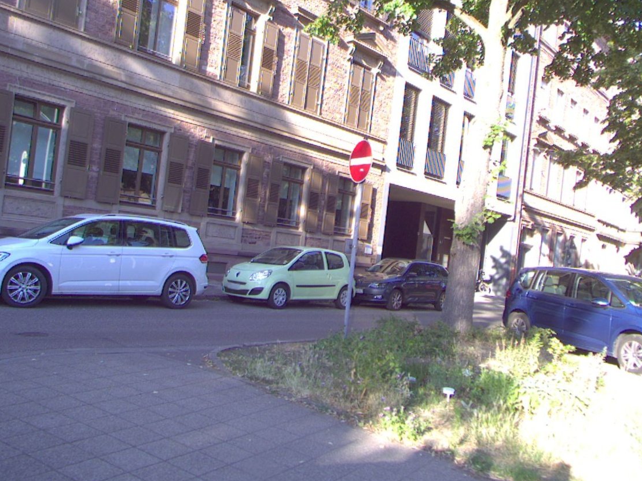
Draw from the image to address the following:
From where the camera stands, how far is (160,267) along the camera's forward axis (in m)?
10.6

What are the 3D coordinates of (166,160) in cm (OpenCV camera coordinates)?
(-409, -204, 1503)

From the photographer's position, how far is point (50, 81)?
12.7m

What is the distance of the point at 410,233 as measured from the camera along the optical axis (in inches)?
1123

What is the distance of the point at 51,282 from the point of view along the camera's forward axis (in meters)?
9.27

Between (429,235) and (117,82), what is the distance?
2251cm

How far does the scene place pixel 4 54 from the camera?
1196cm

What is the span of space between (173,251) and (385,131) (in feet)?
41.5

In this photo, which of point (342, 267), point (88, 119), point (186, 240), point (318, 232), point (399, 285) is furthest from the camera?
point (318, 232)

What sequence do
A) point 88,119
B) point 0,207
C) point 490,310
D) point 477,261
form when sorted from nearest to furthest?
point 477,261
point 0,207
point 88,119
point 490,310

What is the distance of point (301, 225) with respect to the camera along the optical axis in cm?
1891

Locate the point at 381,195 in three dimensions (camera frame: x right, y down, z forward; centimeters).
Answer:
(227, -165, 2169)

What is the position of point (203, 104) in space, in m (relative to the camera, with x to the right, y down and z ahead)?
(-3.25, -3.61, 15.68)

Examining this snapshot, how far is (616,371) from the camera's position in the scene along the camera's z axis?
8575mm

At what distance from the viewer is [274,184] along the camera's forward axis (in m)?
17.6

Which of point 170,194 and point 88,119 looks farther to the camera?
point 170,194

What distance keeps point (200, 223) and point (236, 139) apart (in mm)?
2654

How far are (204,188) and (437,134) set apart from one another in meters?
17.6

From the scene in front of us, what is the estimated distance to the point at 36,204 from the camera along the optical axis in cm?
1274

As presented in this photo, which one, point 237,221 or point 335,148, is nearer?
point 237,221

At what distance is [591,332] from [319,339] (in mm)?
4963

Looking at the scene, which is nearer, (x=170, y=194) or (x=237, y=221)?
(x=170, y=194)

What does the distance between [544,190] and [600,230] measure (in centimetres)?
1031
